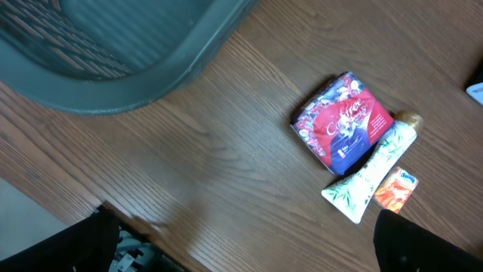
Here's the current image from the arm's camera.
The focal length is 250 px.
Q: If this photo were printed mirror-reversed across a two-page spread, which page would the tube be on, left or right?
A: left
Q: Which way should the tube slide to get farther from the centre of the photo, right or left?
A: right
